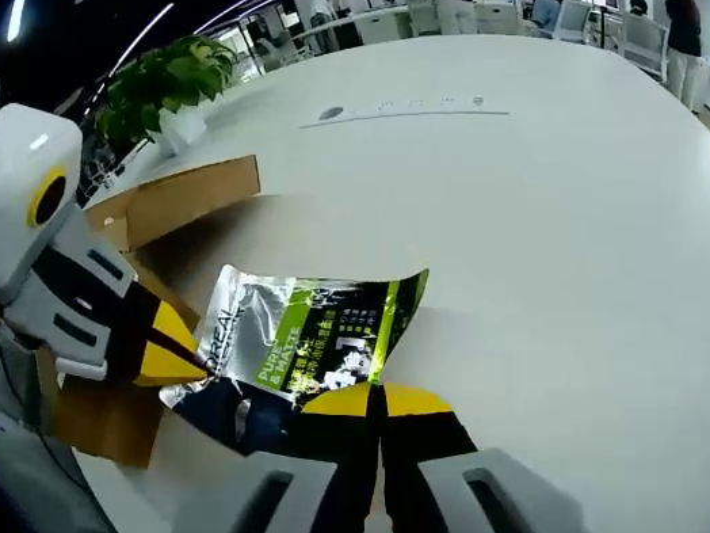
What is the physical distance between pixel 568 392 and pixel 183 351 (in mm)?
216

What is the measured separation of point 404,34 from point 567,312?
310.3 cm

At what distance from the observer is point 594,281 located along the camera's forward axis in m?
0.133

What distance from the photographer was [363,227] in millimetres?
219

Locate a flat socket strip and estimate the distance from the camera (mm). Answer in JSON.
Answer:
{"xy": [411, 107], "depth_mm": 327}

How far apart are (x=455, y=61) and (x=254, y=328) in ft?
1.832

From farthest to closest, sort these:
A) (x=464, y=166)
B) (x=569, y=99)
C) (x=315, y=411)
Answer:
(x=569, y=99) → (x=464, y=166) → (x=315, y=411)

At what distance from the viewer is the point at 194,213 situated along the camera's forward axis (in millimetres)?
203

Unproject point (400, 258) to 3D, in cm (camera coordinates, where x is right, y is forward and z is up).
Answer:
(3.1, 19.2, 0.6)

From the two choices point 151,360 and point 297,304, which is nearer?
point 151,360

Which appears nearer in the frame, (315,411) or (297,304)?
(315,411)

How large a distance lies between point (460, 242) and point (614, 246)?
119mm

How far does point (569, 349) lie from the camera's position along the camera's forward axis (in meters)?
0.119

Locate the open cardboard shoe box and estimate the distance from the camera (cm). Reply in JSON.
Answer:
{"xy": [175, 200], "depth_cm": 18.1}

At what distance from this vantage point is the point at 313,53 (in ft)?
10.638

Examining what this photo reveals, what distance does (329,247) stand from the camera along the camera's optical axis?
218 mm

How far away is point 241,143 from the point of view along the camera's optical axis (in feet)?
1.419

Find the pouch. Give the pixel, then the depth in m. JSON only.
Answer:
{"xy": [310, 342], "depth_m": 0.160}

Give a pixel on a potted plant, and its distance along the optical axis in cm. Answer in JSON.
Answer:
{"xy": [170, 79], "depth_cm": 42.4}

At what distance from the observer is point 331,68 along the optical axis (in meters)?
0.597

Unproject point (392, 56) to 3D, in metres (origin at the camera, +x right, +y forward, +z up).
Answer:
(0.078, 0.538, 0.496)
